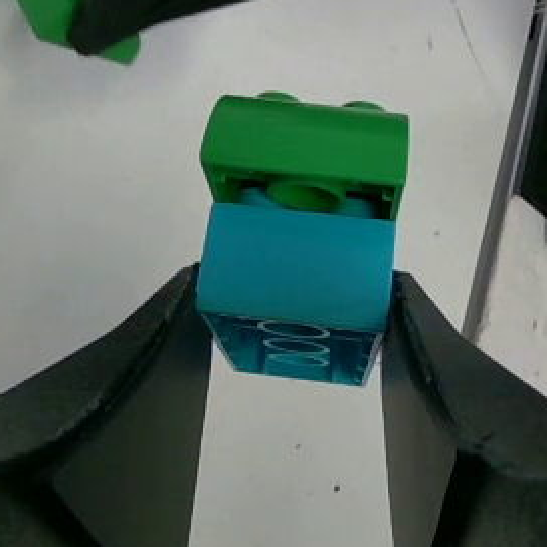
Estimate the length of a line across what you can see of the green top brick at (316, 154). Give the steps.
Real span ~ 3.3 cm
Edges: (202, 143), (408, 164)
Span in the image = sqrt((408 - 202)**2 + (164 - 143)**2) = 207 px
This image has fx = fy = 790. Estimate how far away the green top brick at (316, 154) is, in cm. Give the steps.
Depth = focal length * real span / span in the image = 790 * 3.3 / 207 = 12.6 cm
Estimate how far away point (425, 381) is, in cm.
9.2
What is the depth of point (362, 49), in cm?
52.5
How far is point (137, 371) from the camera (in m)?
0.095
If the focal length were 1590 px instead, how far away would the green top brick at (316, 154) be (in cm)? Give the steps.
Depth = focal length * real span / span in the image = 1590 * 3.3 / 207 = 25.3 cm
